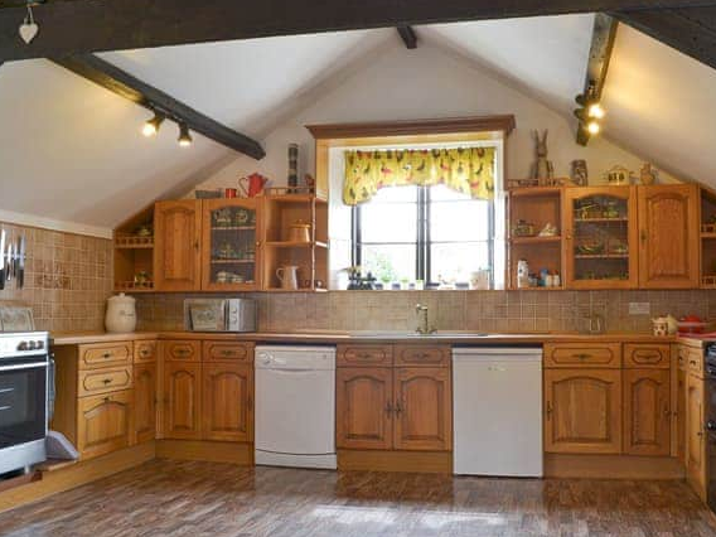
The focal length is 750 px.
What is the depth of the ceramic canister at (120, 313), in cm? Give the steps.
Endpoints: (120, 292), (120, 333)
Actual span ≈ 31.4 cm
Apparent span = 333 - 292 = 41 px
Distance = focal length × actual span / apparent span = 750 × 31.4 / 41 = 574.4 cm
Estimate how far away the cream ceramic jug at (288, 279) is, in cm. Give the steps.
Endpoints: (287, 265), (287, 290)
Actual span ≈ 18.9 cm
Apparent span = 290 - 265 = 25 px
Distance = focal length × actual span / apparent span = 750 × 18.9 / 25 = 567.0 cm
